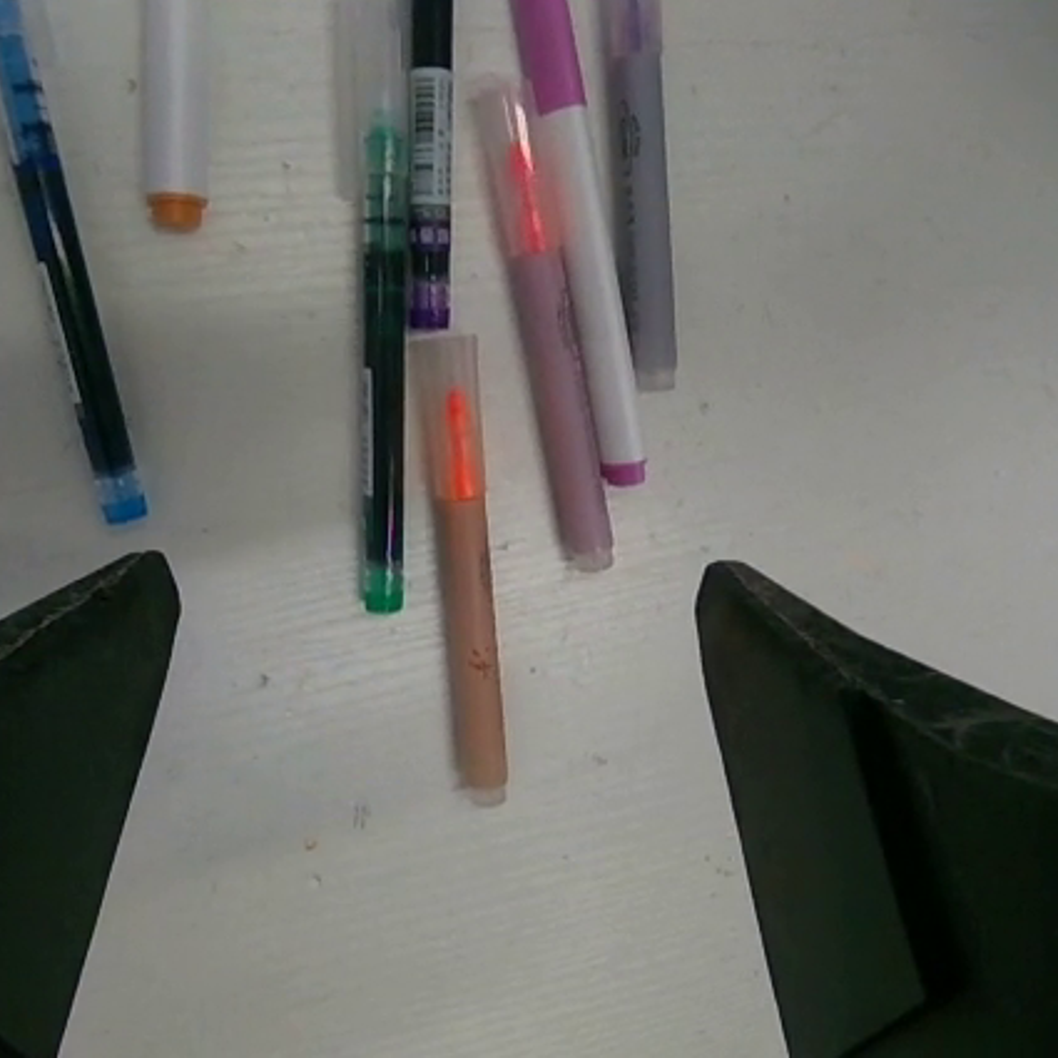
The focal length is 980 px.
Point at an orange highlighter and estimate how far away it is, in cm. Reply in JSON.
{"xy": [444, 359], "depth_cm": 23.0}
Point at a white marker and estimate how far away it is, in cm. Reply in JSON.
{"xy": [543, 23], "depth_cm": 22.4}
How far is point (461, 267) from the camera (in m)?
0.234
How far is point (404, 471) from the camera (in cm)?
23.2
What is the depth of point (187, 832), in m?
0.235
